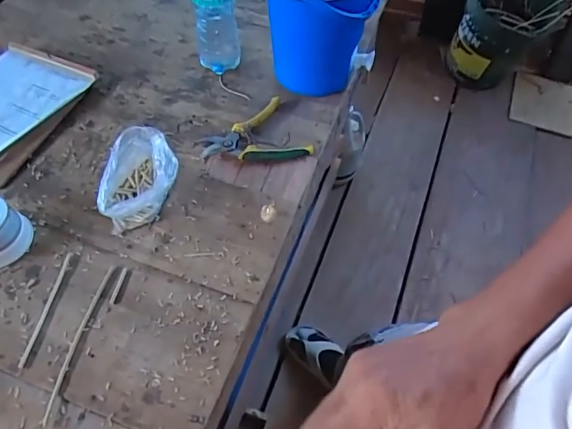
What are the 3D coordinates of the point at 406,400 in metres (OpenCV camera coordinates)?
(0.068, 0.106, 0.282)

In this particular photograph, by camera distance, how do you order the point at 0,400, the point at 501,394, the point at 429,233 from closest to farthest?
the point at 501,394 < the point at 0,400 < the point at 429,233

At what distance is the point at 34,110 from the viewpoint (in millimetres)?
843

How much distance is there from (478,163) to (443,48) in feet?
2.69

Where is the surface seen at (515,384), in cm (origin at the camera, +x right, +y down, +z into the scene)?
(13.8, 10.3, 30.3)

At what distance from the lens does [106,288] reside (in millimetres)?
673

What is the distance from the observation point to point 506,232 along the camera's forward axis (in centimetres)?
161.5

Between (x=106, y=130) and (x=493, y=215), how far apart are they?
1.31 meters

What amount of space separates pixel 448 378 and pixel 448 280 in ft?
4.21

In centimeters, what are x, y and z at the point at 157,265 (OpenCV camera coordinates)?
(-18.5, 7.3, 68.9)

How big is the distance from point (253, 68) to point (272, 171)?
248 millimetres

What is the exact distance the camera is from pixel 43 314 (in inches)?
25.57

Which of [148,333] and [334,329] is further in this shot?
[334,329]

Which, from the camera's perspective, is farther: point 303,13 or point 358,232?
point 358,232

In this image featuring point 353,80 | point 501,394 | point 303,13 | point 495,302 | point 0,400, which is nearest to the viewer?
point 501,394

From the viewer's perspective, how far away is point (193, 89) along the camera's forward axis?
0.89 meters

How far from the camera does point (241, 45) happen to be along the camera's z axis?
958mm

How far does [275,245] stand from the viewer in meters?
0.71

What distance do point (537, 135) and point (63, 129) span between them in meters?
1.80

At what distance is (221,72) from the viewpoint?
0.92 meters

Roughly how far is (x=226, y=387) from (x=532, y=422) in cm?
40.8

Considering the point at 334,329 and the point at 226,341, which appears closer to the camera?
the point at 226,341

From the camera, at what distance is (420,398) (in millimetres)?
283
